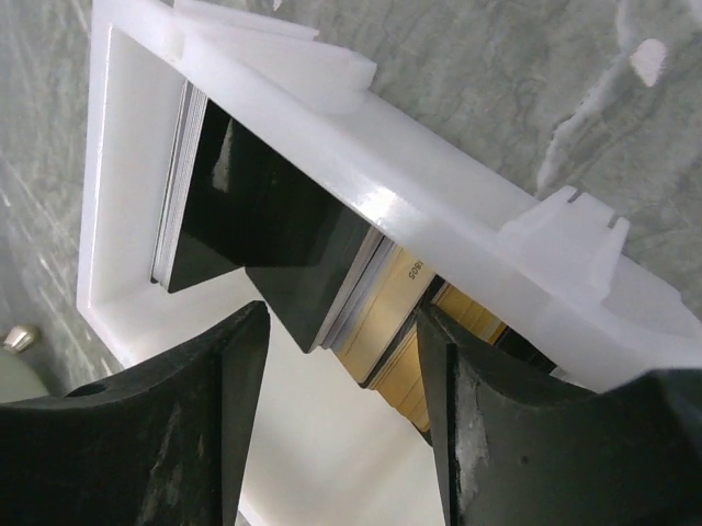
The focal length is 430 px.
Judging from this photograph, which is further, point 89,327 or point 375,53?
point 89,327

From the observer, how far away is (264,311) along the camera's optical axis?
147 mm

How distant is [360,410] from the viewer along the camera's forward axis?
0.164m

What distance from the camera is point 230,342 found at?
108 mm

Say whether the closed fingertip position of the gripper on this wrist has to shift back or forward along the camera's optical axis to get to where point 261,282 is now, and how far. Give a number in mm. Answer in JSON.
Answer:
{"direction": "forward", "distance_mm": 29}

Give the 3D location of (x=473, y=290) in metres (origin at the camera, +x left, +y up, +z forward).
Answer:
(-0.018, -0.005, 0.070)

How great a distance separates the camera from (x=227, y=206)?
0.506ft

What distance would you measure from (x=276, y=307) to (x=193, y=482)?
9.7cm

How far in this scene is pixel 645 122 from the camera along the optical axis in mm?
114

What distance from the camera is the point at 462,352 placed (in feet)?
0.314

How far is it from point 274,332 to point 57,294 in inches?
12.65

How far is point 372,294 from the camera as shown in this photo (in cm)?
15.4

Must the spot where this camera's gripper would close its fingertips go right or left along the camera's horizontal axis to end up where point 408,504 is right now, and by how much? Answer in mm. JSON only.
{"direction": "right", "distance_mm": 19}

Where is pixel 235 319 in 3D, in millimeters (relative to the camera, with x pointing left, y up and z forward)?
(37, -18, 128)

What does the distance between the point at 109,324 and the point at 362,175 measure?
129mm

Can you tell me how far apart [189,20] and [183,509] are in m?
0.098

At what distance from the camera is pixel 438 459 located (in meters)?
0.114

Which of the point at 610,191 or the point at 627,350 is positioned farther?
the point at 610,191

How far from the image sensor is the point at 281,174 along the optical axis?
0.152 metres

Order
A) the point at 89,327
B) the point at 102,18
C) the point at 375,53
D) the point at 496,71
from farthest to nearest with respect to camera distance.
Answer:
the point at 89,327
the point at 375,53
the point at 496,71
the point at 102,18

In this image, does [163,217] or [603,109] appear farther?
[163,217]

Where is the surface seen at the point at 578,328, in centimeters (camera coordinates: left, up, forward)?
(-3.2, -1.0, 6.3)

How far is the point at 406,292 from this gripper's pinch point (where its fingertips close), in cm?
2.0

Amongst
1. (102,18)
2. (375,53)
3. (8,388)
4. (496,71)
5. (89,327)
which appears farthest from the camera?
(8,388)

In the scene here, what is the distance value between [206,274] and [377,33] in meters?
0.111

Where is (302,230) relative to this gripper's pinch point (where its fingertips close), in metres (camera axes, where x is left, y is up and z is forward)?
(0.018, 0.027, 0.007)

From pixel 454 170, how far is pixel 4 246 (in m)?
0.503
